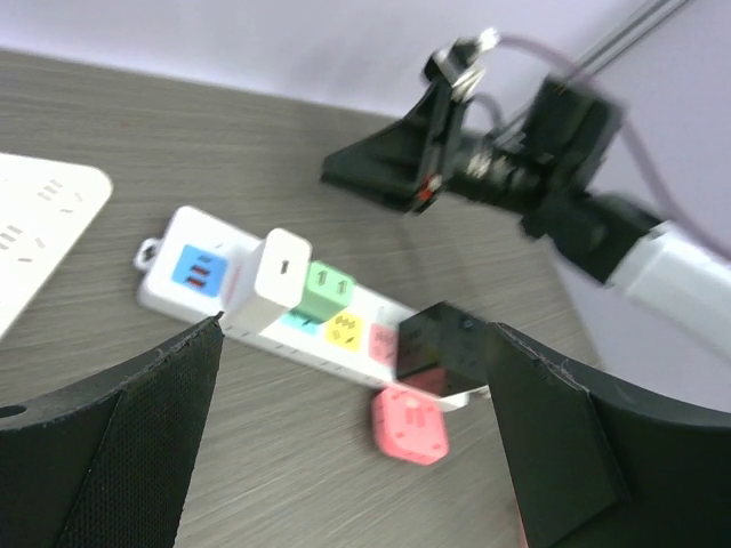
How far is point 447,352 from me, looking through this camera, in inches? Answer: It's about 13.9 in away.
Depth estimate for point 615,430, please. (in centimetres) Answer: The camera is 7.6 cm from point 615,430.
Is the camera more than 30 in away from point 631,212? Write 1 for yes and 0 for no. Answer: 0
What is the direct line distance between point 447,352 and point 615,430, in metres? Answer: Around 0.280 m, point to point.
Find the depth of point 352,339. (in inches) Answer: 14.9 in or so.
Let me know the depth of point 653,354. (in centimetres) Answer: Approximately 65.1 cm.
